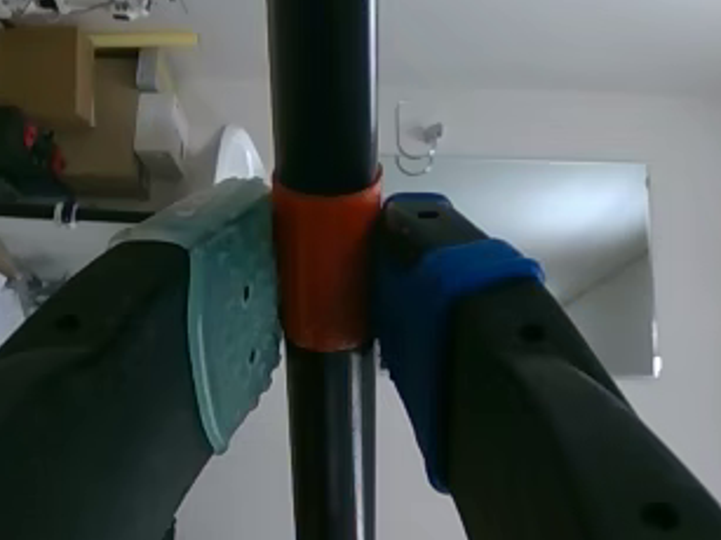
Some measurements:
1. What depth would a depth sensor at the camera report for point (574, 27)?
[A] 7.5ft
[B] 5.0ft
A
2. Point (663, 264) — depth?
[A] 8.5ft
[B] 4.9ft
A
3. Between point (628, 41) and point (459, 123), which is nearer the lens?
[A] point (459, 123)
[B] point (628, 41)
B
4. Is the separation between point (698, 454) and the camera under 16ft?
[A] No
[B] Yes
B
